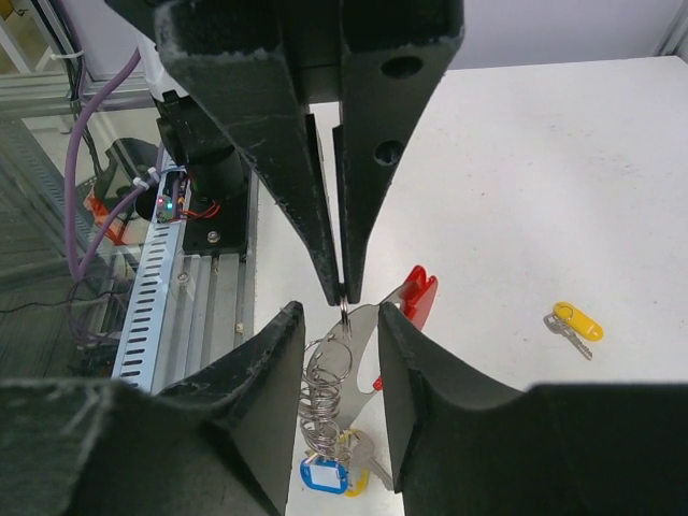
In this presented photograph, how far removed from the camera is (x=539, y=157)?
548mm

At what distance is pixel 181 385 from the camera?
0.248 feet

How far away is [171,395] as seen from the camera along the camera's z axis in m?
0.069

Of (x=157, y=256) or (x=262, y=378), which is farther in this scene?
(x=157, y=256)

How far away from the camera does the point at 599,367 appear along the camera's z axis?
37.1 centimetres

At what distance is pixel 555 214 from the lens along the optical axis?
485 millimetres

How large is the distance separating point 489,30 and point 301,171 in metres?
0.736

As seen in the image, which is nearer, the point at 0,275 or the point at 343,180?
the point at 343,180

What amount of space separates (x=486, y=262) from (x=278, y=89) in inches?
15.67

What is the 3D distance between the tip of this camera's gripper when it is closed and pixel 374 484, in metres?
0.228

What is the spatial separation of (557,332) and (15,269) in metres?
0.925

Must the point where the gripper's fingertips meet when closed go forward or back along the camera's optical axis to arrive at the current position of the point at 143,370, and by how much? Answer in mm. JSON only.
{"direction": "forward", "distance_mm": 228}

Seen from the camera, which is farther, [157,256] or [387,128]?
[157,256]

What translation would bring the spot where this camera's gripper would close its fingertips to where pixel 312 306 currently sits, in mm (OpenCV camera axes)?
(-31, 28, 264)

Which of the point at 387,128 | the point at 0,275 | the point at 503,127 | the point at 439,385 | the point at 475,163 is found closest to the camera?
the point at 439,385

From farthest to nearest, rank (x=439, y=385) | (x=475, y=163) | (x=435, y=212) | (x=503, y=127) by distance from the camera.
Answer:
(x=503, y=127), (x=475, y=163), (x=435, y=212), (x=439, y=385)

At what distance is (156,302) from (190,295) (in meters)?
0.034

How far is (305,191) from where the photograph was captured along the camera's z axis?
0.119m

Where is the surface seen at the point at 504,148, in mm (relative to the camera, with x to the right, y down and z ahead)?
(214, -150, 559)

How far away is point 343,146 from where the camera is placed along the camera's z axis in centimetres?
10.5

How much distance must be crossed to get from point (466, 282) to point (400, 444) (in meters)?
0.356

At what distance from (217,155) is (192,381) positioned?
1.356 feet

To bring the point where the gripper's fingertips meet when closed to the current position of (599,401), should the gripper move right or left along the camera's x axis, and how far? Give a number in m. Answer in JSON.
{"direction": "right", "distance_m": 0.022}

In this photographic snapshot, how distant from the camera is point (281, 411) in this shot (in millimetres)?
92

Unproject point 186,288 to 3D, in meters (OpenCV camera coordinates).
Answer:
(-0.164, 0.029, 0.431)

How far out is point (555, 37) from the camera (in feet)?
2.358

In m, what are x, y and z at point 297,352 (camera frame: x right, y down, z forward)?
(-0.014, 0.026, 0.120)
